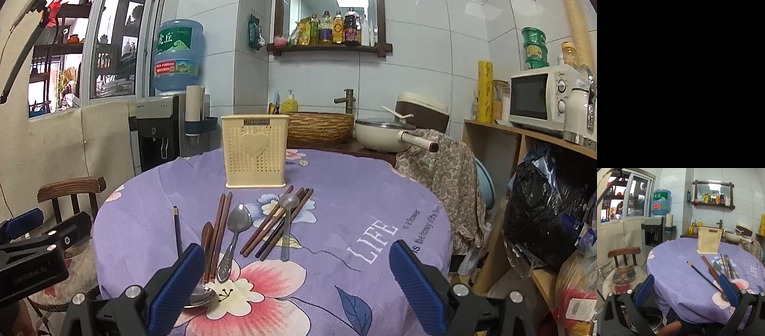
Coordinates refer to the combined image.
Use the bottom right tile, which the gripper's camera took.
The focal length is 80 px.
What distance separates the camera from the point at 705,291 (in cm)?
19.5

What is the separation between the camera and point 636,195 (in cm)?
82.3

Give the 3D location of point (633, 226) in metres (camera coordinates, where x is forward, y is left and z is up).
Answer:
(0.863, 0.618, 0.329)

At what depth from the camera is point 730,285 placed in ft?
0.245

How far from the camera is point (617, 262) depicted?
0.725m

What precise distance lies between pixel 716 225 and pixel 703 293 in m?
1.318

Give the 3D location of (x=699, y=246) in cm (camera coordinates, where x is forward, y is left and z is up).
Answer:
(45.6, -10.9, 3.5)

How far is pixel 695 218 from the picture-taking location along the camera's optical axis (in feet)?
4.400

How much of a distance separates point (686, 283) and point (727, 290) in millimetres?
166

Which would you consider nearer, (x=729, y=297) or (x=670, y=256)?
(x=729, y=297)

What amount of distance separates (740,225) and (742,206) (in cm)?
46.0

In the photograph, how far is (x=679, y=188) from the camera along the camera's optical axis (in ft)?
2.987

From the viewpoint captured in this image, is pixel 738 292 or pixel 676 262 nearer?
pixel 738 292

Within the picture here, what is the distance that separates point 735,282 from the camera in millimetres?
212

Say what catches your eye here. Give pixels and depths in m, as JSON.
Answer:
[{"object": "black chopstick", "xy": [703, 275], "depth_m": 0.264}, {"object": "cat cushion", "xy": [624, 275], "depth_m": 0.372}]

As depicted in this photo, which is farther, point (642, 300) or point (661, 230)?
point (661, 230)

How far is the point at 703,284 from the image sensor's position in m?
0.224

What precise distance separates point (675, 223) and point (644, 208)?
1.754 ft
